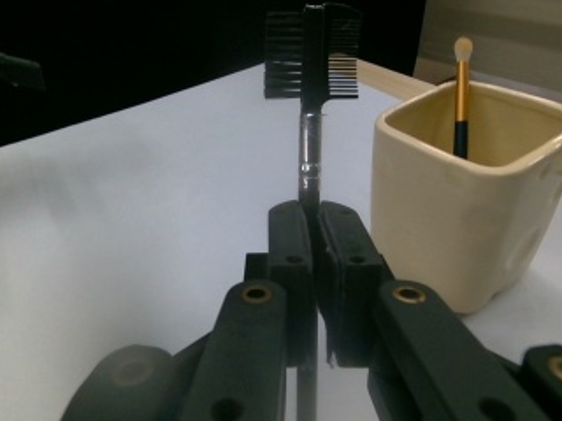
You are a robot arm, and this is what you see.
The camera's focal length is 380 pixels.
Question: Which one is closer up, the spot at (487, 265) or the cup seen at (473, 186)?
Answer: The cup seen at (473, 186)

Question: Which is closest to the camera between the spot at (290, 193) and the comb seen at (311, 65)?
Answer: The comb seen at (311, 65)

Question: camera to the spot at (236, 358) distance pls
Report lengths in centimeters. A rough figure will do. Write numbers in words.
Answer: Five centimetres

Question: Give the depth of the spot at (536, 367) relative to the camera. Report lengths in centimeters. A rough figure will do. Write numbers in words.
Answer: Five centimetres

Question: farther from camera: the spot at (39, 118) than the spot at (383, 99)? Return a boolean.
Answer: True

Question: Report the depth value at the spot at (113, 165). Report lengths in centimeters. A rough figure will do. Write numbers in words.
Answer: Forty-three centimetres

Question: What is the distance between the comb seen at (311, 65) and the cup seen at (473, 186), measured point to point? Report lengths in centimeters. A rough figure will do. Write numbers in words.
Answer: Eleven centimetres

